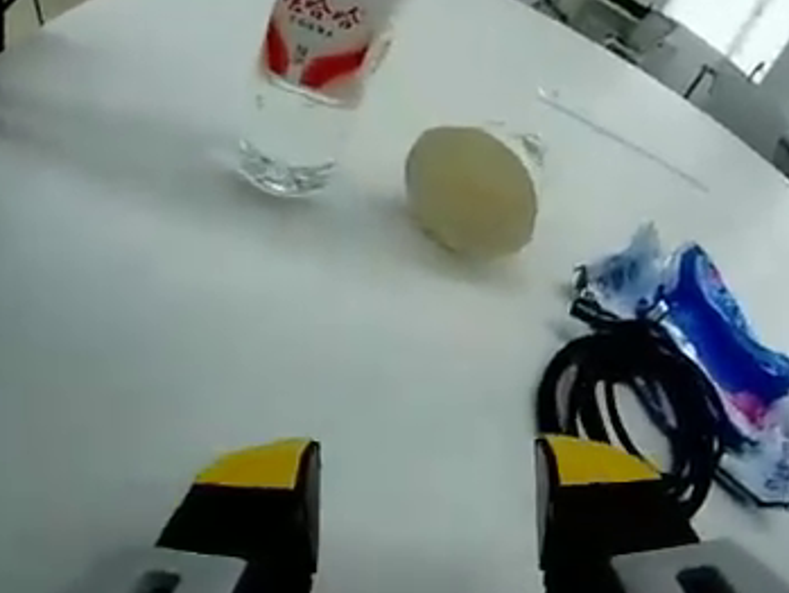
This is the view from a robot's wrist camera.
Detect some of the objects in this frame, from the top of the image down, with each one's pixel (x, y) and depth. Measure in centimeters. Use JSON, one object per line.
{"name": "beige paper cup", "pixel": [473, 191], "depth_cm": 23.8}
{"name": "coiled black cable", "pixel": [577, 390], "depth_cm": 20.7}

